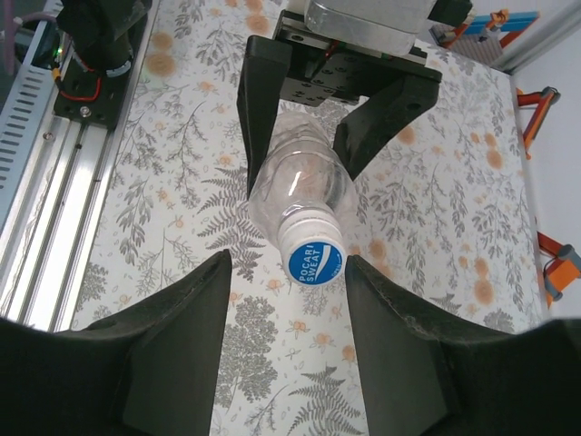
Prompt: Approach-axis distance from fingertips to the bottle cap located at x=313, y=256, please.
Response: 0.007 m

